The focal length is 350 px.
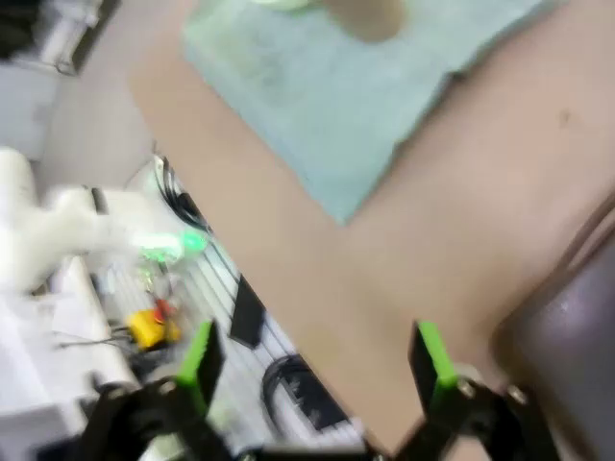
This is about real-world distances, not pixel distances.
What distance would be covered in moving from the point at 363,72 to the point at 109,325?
0.831m

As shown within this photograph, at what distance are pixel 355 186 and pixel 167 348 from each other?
545mm

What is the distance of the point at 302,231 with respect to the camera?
361 mm

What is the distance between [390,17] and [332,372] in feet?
1.205

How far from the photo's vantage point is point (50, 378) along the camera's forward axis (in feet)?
1.817

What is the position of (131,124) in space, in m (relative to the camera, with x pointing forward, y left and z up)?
(2.002, 1.196, 0.761)

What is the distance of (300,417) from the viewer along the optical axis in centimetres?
53.0

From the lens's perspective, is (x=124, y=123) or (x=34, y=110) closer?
(x=124, y=123)

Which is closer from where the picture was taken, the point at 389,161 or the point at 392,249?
the point at 389,161

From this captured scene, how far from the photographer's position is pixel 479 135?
0.275 metres

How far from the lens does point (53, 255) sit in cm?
41.5

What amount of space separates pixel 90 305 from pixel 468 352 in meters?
0.859

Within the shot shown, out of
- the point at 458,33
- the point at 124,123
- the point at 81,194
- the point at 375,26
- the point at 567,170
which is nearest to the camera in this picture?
the point at 567,170

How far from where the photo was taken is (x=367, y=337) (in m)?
0.327

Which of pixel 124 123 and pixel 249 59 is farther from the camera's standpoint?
pixel 124 123

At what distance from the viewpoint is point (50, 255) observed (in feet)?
1.334

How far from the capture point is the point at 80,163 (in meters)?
2.383

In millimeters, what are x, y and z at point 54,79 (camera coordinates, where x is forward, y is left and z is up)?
(2741, 2800, 1741)

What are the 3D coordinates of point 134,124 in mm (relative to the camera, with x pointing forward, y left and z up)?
(1982, 1161, 750)

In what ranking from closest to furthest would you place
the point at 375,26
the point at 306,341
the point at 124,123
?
the point at 375,26 → the point at 306,341 → the point at 124,123

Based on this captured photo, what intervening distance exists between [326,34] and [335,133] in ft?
0.429

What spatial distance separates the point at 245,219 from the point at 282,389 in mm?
310

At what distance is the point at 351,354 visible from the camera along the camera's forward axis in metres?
0.335
